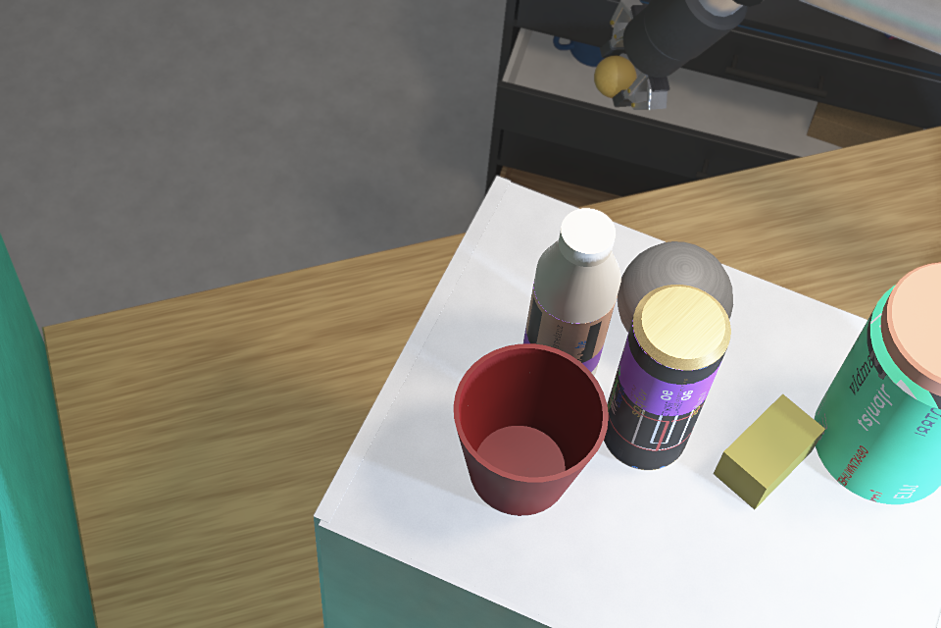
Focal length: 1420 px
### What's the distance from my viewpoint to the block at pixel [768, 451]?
2.8ft

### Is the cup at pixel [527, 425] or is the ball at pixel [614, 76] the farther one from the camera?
the ball

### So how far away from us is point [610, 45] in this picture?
4.7ft

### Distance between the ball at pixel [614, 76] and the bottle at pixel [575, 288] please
2.2ft

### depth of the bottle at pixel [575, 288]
2.6ft

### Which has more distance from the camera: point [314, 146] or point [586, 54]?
point [314, 146]

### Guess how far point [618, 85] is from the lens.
4.7ft

